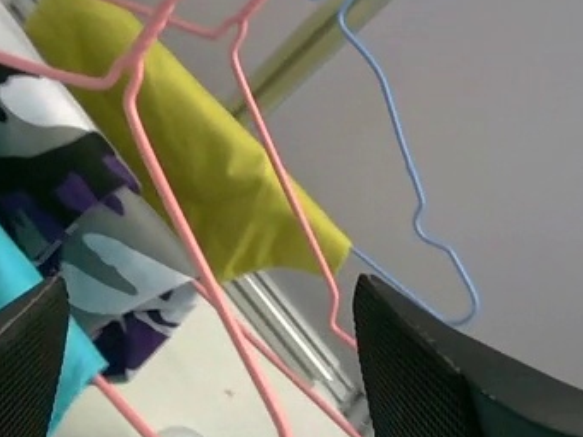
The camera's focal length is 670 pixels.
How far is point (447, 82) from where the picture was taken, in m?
0.713
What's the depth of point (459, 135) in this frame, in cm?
73.0
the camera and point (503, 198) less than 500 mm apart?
no
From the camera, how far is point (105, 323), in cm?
39.0
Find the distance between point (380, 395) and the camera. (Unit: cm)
13.2
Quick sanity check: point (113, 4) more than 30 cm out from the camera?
yes
